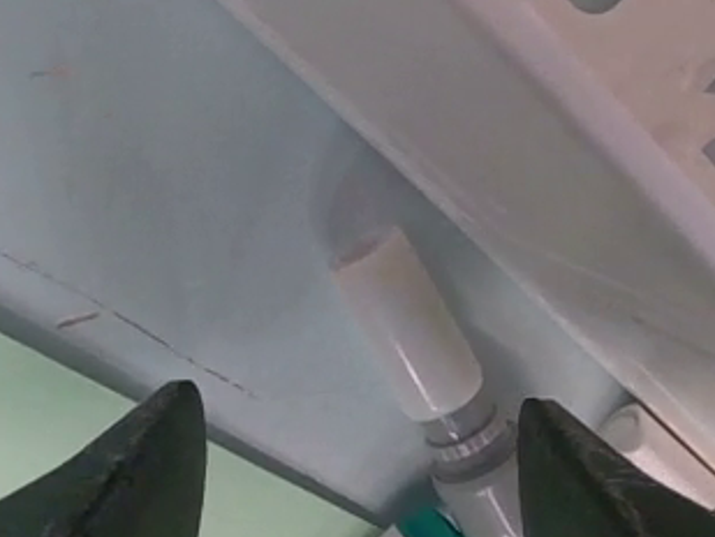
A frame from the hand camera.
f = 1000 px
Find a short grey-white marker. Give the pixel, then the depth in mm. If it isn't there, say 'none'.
(415, 341), 159 millimeters
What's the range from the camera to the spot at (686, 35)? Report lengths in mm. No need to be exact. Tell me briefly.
164 millimeters or so.
